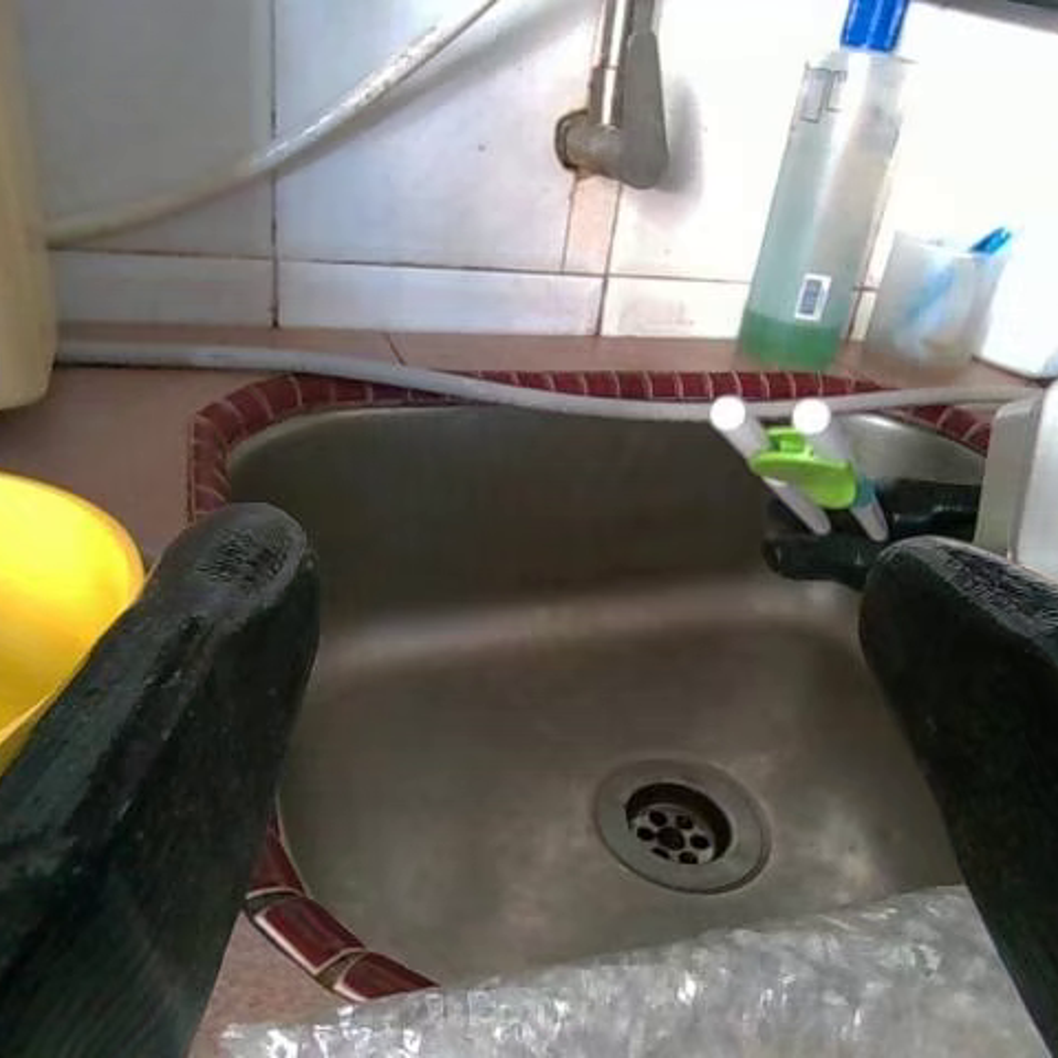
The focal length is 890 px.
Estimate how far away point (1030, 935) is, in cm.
7.2
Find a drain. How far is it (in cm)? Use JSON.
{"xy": [679, 825], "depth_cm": 43.5}
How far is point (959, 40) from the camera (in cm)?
54.0
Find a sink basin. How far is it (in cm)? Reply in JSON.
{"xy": [587, 737], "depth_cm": 46.8}
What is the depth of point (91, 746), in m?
0.060
